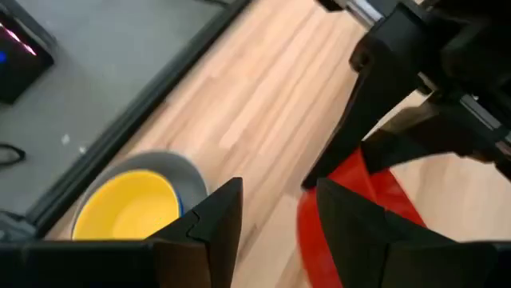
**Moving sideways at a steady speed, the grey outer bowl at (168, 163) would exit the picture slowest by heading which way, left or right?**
right

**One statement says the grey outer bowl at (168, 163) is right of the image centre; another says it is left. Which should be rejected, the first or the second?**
the first

